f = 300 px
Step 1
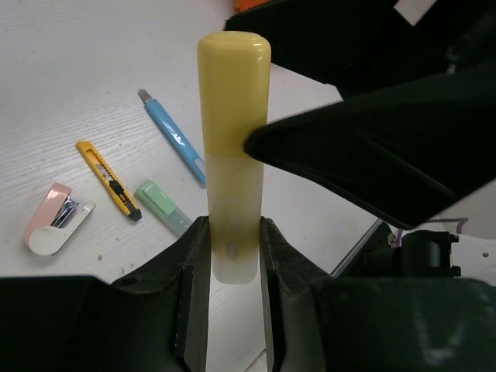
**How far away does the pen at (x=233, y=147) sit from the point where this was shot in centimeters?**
10.9 centimetres

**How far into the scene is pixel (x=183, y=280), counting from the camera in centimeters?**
7.9 centimetres

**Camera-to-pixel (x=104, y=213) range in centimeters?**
31.7 centimetres

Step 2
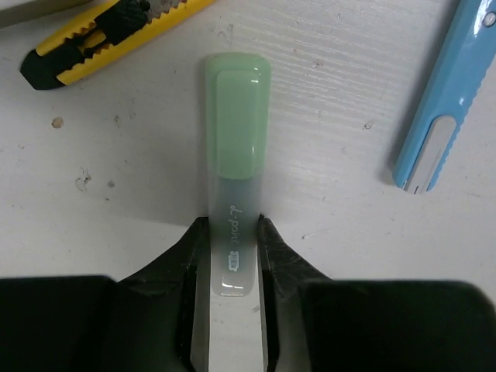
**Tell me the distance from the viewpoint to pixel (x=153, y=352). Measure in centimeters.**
6.2 centimetres

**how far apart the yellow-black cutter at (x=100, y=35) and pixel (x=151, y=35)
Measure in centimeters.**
1.7 centimetres

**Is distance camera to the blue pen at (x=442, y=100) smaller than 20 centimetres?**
yes

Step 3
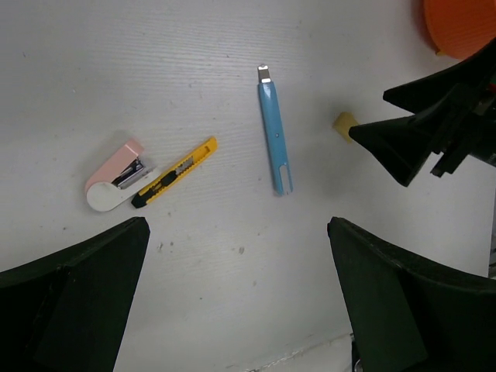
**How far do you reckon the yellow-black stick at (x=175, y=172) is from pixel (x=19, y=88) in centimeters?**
14.1 centimetres

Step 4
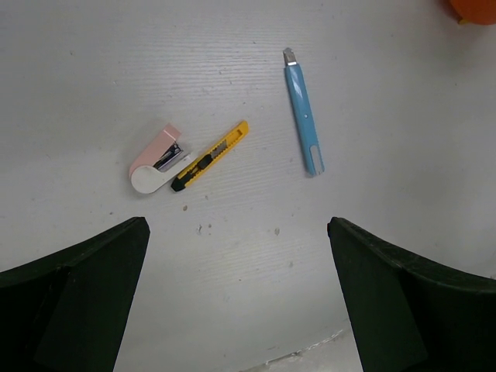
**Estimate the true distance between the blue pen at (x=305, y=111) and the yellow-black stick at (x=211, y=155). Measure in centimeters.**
11.6 centimetres

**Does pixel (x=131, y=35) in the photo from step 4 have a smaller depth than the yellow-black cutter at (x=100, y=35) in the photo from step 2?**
no

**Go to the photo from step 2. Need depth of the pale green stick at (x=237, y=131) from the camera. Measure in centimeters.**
11.7 centimetres

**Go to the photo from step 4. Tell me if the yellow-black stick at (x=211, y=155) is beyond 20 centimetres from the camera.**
yes

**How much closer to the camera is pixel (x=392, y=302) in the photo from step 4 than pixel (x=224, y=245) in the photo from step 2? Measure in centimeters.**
6.0 centimetres

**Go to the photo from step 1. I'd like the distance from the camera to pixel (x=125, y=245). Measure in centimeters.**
32.1 centimetres

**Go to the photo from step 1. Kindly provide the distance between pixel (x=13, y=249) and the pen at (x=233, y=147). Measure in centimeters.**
26.8 centimetres

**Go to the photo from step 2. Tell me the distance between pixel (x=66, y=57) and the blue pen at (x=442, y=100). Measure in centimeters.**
13.8 centimetres

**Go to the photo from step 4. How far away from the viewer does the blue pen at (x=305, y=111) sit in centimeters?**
33.4 centimetres

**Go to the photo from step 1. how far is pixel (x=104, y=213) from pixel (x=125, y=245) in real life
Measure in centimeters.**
4.0 centimetres

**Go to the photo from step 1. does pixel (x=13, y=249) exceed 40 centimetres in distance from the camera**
no

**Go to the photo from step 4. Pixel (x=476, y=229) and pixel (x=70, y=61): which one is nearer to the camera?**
pixel (x=70, y=61)

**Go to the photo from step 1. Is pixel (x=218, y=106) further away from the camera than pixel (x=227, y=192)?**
no

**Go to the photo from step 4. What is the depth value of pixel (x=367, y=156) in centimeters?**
37.8 centimetres

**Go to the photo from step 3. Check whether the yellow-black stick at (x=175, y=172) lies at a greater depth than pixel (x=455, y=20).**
no

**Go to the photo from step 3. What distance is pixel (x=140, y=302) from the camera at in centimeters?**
30.7 centimetres

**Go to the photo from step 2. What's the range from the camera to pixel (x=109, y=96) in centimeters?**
11.8 centimetres

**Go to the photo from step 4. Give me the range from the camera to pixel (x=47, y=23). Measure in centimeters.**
25.6 centimetres

